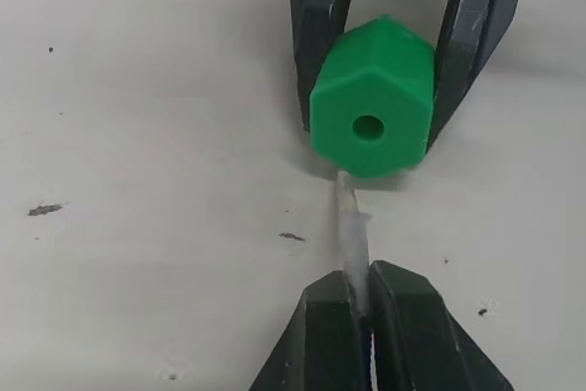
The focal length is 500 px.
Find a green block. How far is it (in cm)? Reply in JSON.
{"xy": [373, 90], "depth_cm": 10.8}
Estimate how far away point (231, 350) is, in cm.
10.4
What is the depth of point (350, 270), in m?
0.11
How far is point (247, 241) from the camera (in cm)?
11.8
